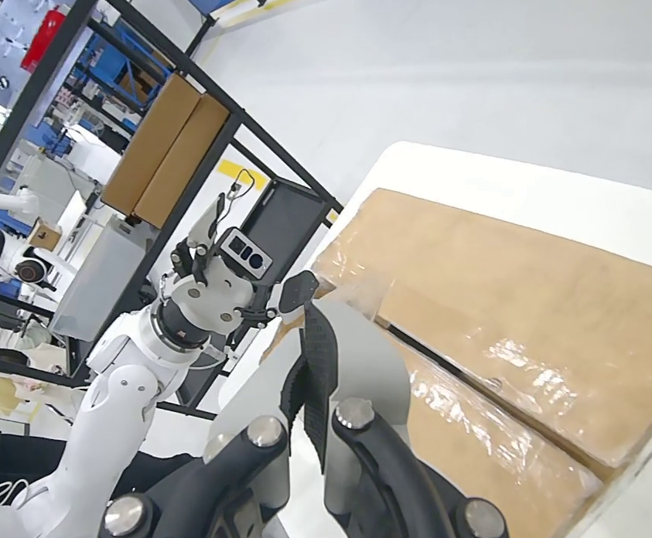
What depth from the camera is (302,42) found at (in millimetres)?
2166

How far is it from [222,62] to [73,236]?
1610mm

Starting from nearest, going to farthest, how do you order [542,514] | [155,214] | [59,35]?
[542,514]
[59,35]
[155,214]

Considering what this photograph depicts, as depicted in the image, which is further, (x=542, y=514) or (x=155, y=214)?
(x=155, y=214)

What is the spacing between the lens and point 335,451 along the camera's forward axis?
80 mm

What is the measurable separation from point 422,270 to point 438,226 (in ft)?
0.144

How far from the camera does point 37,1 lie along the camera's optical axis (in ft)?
8.548

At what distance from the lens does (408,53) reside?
153.8cm

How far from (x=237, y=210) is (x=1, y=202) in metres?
1.159

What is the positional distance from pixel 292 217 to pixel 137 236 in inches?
15.73

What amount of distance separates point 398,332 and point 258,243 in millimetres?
834

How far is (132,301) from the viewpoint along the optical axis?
820mm

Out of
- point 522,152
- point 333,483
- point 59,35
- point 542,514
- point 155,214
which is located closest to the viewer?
point 333,483

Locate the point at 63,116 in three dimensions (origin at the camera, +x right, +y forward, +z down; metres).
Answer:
(-2.100, 2.997, -1.220)

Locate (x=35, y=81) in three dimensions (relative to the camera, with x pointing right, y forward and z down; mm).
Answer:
(-498, 637, -322)

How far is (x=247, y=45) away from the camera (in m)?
2.619

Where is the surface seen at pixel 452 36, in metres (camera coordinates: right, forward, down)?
(0.473, 1.438, -0.867)

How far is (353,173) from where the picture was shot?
1412 mm

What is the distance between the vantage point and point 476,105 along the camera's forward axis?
3.991 feet

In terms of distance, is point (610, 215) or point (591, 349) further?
point (610, 215)

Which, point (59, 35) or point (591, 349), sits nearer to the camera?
point (591, 349)

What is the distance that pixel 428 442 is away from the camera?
25.6cm

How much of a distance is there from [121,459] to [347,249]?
36.2cm
